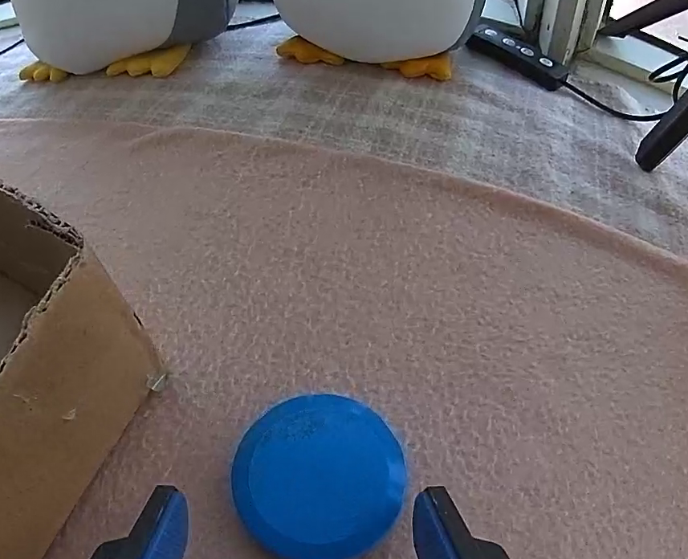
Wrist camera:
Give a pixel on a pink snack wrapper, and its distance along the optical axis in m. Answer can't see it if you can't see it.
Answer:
can't see it
Give me the depth of the pink felt-covered table seen at column 538, row 373. Report lengths in m. Answer can't see it if you can't see it.
Answer:
About 0.158 m
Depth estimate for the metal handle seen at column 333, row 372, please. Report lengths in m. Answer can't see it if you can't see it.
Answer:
can't see it
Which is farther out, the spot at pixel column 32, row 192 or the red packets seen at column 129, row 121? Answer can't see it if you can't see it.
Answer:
can't see it
